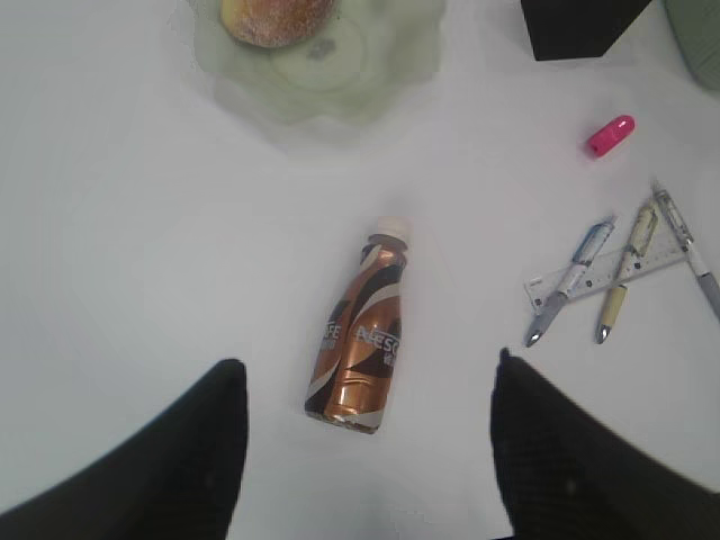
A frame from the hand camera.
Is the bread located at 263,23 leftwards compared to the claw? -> Yes
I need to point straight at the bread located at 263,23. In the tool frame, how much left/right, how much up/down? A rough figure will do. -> You'd move 3in to the left and 3in up.
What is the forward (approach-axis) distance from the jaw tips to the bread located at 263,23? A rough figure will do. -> Roughly 16in ahead of the tips.
